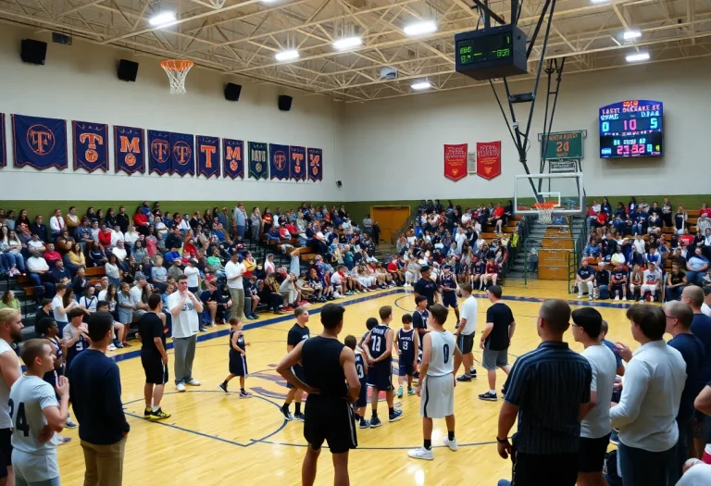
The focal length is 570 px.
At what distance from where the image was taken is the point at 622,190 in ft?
76.4

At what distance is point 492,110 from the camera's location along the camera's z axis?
25922mm

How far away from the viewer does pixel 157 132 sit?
798 inches

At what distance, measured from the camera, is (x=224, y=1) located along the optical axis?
14633mm

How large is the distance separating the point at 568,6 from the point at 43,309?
1776 cm

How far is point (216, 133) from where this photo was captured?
22531mm

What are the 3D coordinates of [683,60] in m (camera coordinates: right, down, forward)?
(12.72, -7.07, 21.97)

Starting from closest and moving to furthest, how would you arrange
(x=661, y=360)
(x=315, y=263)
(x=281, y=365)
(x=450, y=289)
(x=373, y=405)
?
(x=661, y=360), (x=281, y=365), (x=373, y=405), (x=450, y=289), (x=315, y=263)

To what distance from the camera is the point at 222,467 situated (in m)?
6.18

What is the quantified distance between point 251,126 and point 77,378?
2107cm

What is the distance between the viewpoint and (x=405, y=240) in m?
25.1

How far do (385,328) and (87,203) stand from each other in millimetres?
14266

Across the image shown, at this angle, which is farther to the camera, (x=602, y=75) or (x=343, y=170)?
(x=343, y=170)

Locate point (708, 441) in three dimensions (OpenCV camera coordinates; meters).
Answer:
(2.84, 1.59, 4.55)

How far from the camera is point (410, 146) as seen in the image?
28.3m

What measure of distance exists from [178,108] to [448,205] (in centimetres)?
1300

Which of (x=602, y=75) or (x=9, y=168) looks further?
(x=602, y=75)

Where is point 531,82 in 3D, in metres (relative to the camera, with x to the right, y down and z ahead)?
(7.68, -6.98, 24.69)

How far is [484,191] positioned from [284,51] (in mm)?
12008

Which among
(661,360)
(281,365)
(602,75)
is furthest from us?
(602,75)

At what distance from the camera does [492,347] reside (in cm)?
802

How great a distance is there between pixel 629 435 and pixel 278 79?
22145 mm

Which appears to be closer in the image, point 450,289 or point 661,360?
point 661,360
